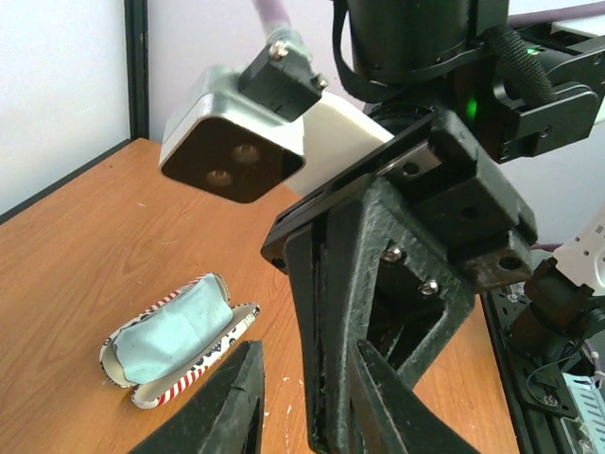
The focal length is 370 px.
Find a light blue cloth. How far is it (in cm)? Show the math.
Location: (154, 347)
Opposite edges: (123, 368), (224, 300)
Span in pixels = √((224 − 123)² + (368 − 300)²) = 122 px
Actual span ≈ 13.0 cm
Distance from the camera = focal length × actual span ÷ span in pixels = 370 × 13.0 ÷ 122 = 39.4 cm
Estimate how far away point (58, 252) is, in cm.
48.7
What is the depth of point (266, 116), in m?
0.122
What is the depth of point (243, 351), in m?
0.084
